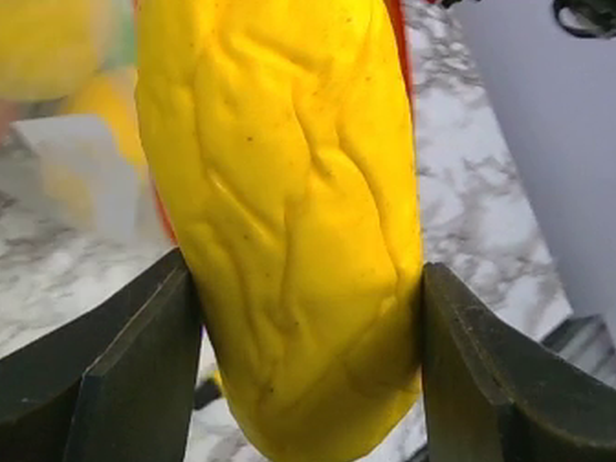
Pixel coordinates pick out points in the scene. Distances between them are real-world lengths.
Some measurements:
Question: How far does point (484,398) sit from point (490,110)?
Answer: 73 cm

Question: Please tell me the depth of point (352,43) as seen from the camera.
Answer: 11 cm

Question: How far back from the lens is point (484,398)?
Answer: 8 cm

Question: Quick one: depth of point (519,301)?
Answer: 72 cm

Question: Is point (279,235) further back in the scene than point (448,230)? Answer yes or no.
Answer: no

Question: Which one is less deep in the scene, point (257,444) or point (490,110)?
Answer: point (257,444)

